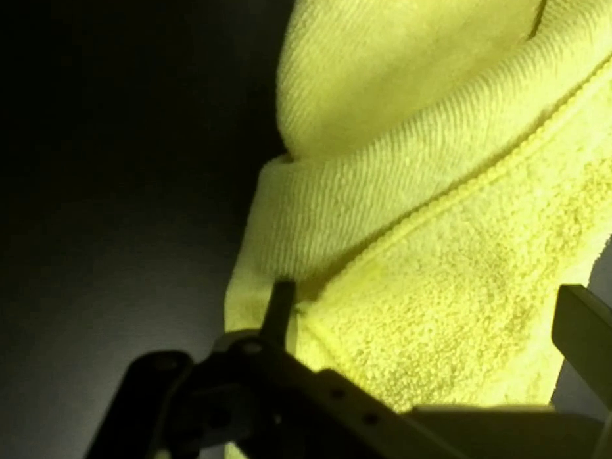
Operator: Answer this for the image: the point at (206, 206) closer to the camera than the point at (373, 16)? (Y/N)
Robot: N
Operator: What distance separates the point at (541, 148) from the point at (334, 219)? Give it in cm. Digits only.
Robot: 7.2
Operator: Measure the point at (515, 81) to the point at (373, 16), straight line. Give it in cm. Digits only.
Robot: 4.9
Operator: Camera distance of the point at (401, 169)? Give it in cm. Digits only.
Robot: 13.9
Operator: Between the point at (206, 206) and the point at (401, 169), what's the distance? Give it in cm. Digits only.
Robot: 7.7
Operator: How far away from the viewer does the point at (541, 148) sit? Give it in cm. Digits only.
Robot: 15.2
